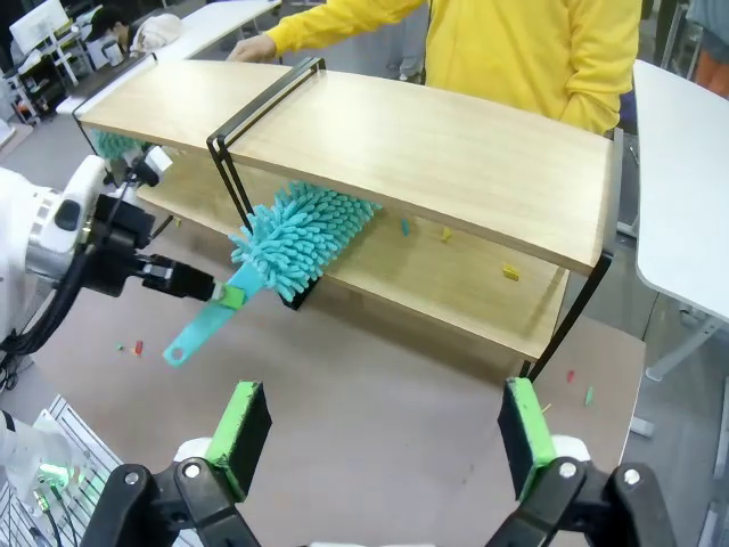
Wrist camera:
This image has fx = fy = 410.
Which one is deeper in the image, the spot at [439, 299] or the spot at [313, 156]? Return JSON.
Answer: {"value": "spot at [439, 299]"}
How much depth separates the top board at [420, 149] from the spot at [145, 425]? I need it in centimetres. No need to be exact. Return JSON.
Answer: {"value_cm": 20}
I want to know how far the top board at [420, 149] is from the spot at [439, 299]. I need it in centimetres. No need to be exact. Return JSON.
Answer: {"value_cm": 19}
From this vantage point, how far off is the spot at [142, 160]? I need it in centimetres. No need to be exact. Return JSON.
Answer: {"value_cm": 34}
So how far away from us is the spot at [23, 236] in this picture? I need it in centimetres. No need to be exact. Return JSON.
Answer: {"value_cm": 27}
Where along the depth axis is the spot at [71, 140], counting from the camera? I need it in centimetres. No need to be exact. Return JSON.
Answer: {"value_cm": 282}
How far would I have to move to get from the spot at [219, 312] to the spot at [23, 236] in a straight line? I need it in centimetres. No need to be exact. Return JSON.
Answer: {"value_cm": 22}
